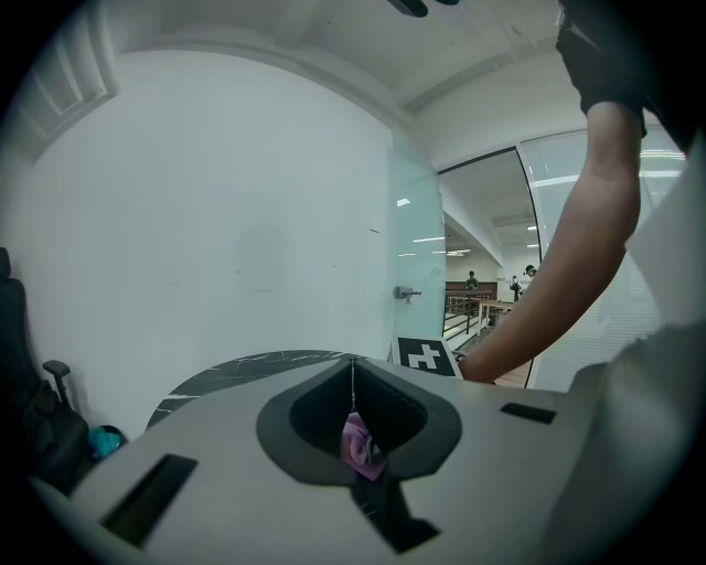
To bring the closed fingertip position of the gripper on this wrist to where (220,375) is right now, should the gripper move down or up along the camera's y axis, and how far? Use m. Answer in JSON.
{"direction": "down", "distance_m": 0.271}

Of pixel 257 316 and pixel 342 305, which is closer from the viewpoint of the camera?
pixel 257 316

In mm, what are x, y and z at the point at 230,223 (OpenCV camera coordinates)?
(-528, -246, 603)

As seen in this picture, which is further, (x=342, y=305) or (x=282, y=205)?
(x=342, y=305)

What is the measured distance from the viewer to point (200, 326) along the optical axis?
0.525 m

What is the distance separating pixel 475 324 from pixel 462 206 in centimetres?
255.1

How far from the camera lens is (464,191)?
6.952 feet

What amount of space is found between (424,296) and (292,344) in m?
1.055

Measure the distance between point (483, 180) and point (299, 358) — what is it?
9.216 feet

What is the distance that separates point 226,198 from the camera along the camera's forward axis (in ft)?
1.913

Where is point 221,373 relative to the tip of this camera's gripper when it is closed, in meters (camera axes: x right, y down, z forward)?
(-0.460, 0.269, 0.330)

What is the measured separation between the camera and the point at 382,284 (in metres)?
1.098

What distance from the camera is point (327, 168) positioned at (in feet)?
2.822

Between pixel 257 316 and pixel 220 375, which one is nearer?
pixel 220 375

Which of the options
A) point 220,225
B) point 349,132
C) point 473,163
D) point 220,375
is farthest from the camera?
point 473,163

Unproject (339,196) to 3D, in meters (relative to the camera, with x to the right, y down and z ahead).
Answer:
(-0.077, -0.490, 0.914)

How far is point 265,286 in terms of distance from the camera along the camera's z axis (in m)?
0.699

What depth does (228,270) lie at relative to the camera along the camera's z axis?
0.607m

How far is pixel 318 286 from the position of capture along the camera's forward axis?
847 millimetres

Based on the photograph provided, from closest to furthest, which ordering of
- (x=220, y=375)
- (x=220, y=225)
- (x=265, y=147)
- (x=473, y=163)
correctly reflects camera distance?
(x=220, y=375)
(x=220, y=225)
(x=265, y=147)
(x=473, y=163)

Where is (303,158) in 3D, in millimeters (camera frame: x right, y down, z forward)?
(-267, -674, 778)

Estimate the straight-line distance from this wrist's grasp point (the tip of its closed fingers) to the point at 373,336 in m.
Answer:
1.003

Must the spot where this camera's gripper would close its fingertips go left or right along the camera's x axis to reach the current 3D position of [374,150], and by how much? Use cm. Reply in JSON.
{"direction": "right", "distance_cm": 15.8}

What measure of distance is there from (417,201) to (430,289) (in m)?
0.770

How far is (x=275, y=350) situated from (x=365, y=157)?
4.332ft

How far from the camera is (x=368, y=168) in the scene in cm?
103.2

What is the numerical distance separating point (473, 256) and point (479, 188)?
105.56 inches
